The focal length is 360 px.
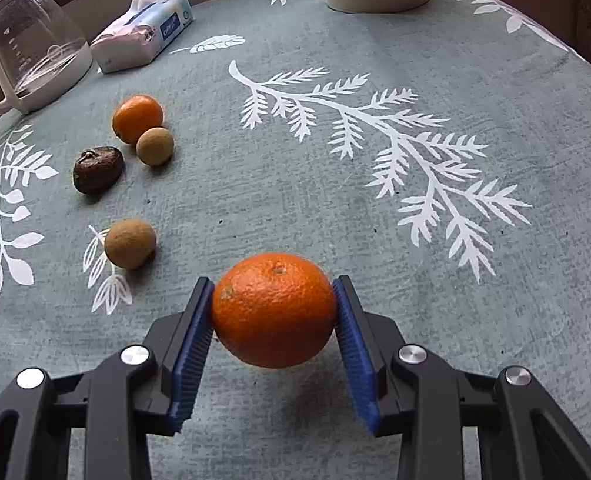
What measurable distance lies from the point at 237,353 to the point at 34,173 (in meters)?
0.307

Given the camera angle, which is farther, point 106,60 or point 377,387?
point 106,60

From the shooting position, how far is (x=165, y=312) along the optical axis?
6.53 inches

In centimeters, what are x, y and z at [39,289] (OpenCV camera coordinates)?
(-16.5, 3.8, 19.1)

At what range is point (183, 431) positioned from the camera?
12.6 cm

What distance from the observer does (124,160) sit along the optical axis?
255 mm

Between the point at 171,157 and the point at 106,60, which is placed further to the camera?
the point at 106,60

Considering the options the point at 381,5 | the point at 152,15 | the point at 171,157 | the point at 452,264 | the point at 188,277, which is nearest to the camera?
the point at 452,264

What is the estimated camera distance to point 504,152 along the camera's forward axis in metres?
0.173

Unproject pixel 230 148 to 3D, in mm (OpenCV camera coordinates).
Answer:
(-42, -59, 227)

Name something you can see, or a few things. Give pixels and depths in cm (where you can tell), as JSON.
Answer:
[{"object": "teal leaf-print tablecloth", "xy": [395, 246], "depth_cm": 15.8}, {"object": "dark shrivelled fruit", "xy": [99, 170], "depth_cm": 22.7}, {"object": "glass kettle", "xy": [24, 52]}, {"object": "brown longan", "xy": [129, 243], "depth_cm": 17.3}, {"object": "small mandarin", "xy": [137, 118], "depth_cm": 24.6}, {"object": "tissue pack", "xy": [142, 31], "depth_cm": 34.5}]

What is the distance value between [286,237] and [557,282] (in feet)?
0.424

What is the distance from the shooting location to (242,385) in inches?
5.34

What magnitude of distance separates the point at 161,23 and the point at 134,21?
35 millimetres

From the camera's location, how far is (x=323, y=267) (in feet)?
0.521

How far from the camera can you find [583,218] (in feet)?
0.448

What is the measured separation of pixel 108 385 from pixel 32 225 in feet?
0.801

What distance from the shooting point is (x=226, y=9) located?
41.9cm
